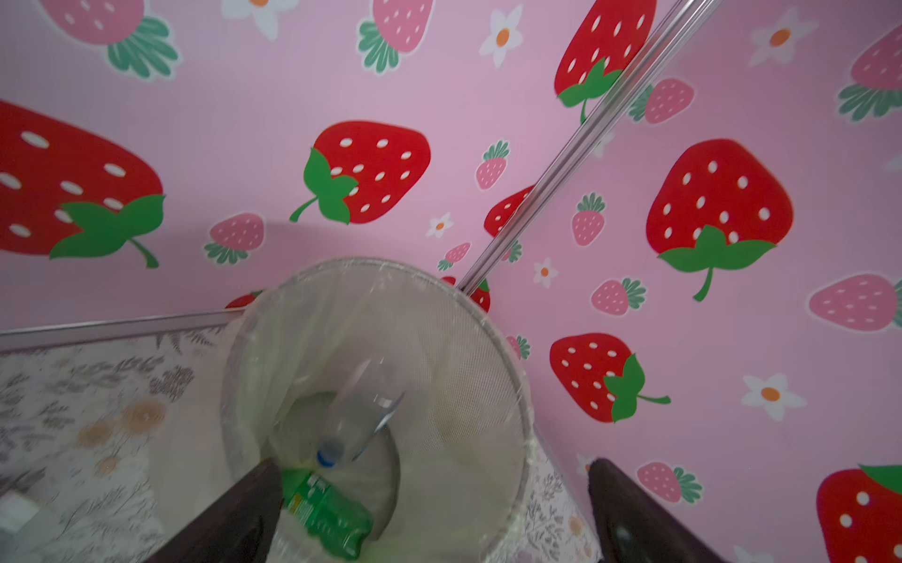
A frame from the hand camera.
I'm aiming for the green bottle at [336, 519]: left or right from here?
left

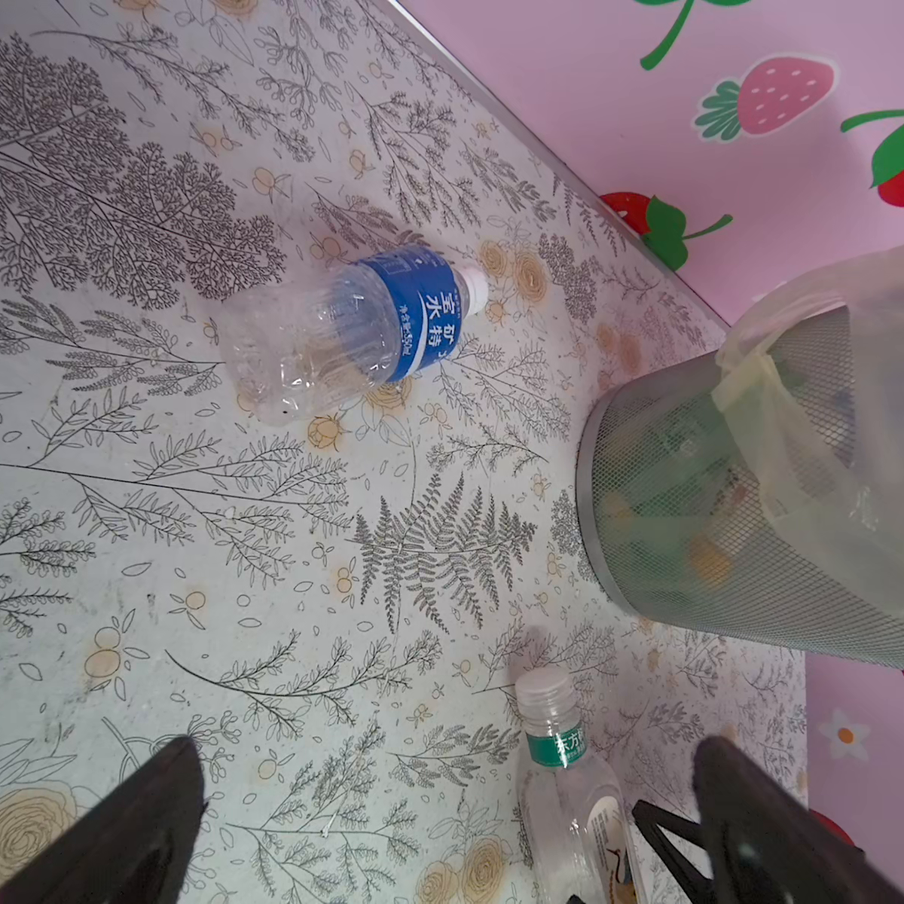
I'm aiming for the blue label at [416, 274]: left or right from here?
left

